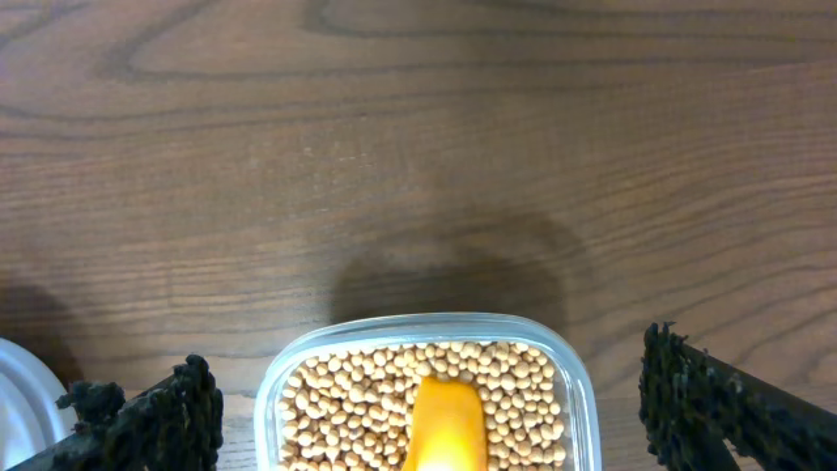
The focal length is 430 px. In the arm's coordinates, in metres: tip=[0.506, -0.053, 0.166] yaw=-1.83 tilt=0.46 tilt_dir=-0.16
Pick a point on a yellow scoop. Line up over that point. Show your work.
Yellow scoop: pixel (449, 449)
Spot straight below the gripper: (426, 312)
Error right in the picture ~ 0.010 m
Error up in the picture ~ -0.057 m
Picture right, in the arm's axes = (cos(yaw), sin(yaw)) = (cos(-1.83), sin(-1.83)) = (-0.256, -0.967)
Picture up, in the arm's axes = (-sin(yaw), cos(yaw)) = (0.967, -0.256)
Move = error right * picture right + error up * picture up = 0.010 * (-0.256, -0.967) + (-0.057) * (0.967, -0.256) = (-0.058, 0.005) m
Goal = tip + move = (0.506, -0.053) + (-0.058, 0.005) = (0.448, -0.048) m
Distance to move = sqrt((-0.058)**2 + 0.005**2) = 0.058 m
Lined up already (within 0.02 m)? 0.058 >= 0.02, so no
